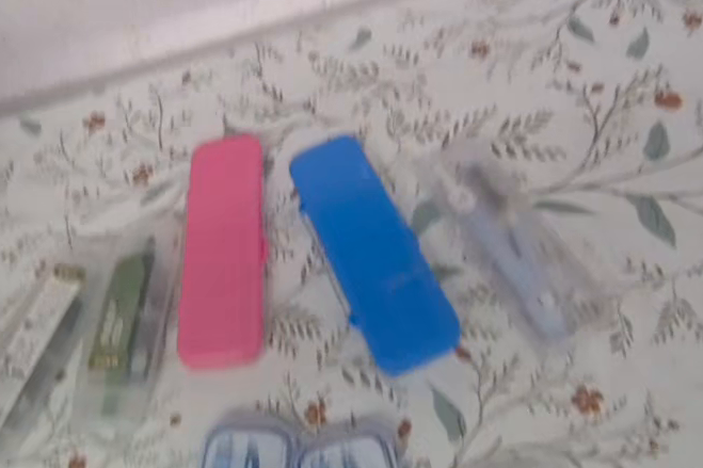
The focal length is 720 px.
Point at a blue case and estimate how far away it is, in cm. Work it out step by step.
Pixel: (403, 312)
Edges: (333, 274), (413, 233)
Size in the image = √((413 − 333)² + (274 − 233)²) = 90 px
Actual size ≈ 5.3 cm
Depth = focal length × actual size ÷ size in the image = 720 × 5.3 ÷ 90 = 42.4 cm
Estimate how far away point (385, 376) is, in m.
0.39
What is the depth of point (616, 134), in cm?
45.6
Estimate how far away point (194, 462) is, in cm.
38.9
